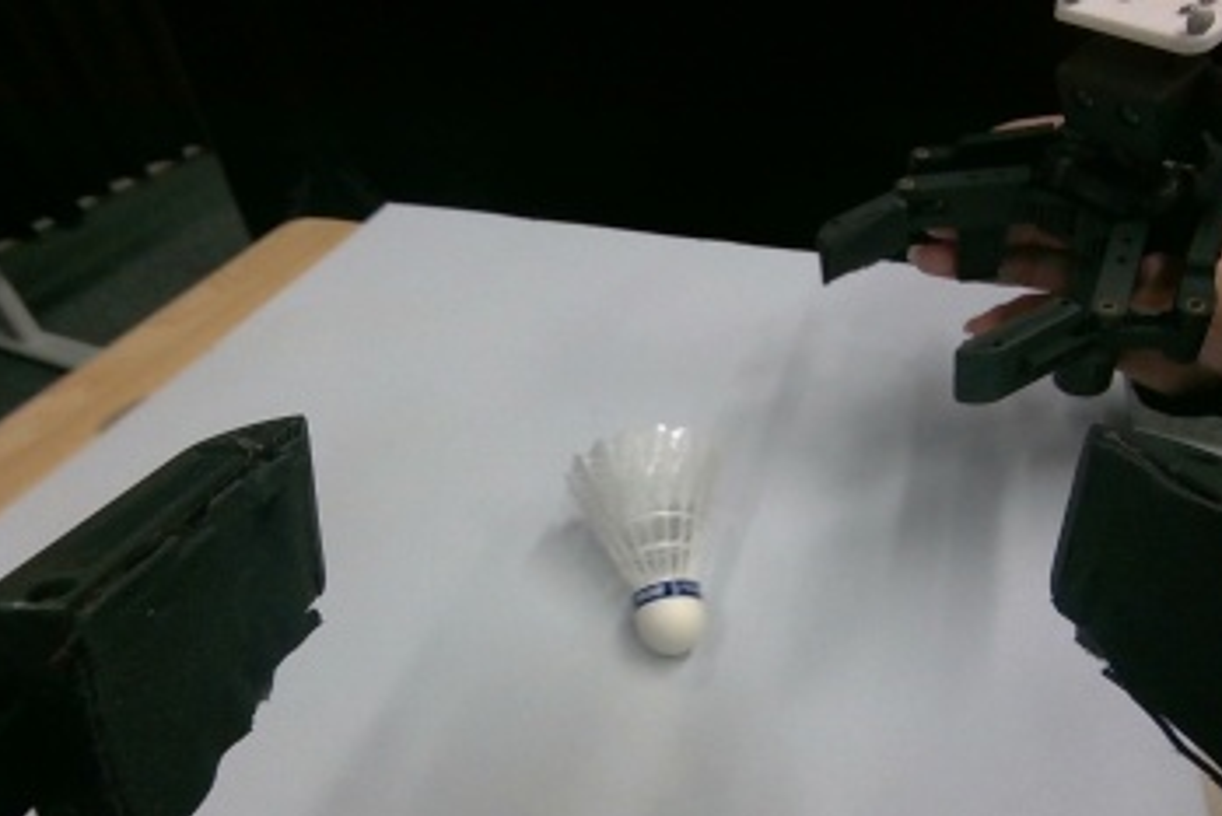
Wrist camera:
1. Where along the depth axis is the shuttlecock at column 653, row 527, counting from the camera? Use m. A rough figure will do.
0.29 m
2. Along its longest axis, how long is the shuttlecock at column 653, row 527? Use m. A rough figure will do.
0.08 m
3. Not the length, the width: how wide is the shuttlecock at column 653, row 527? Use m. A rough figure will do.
0.04 m
